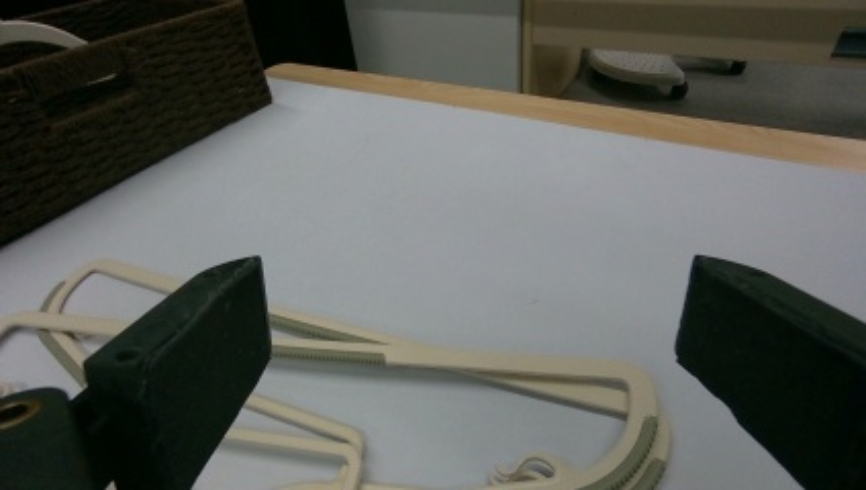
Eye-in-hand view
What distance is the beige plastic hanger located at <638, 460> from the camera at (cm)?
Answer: 19 cm
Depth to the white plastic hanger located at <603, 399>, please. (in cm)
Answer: 22 cm
